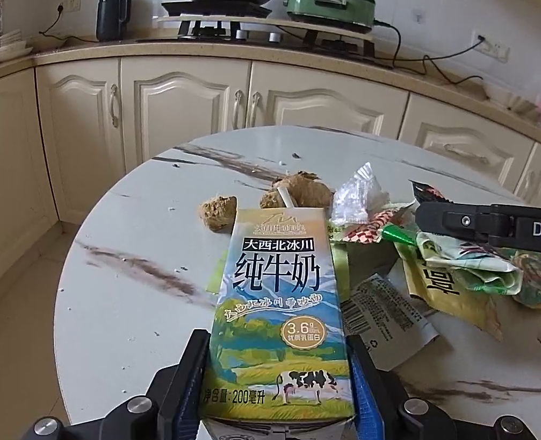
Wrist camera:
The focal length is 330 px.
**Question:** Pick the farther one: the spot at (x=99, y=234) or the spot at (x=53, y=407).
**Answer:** spot at (x=53, y=407)

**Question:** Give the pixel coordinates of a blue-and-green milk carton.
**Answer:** (x=280, y=310)

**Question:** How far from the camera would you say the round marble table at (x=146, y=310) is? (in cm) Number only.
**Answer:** 19.3

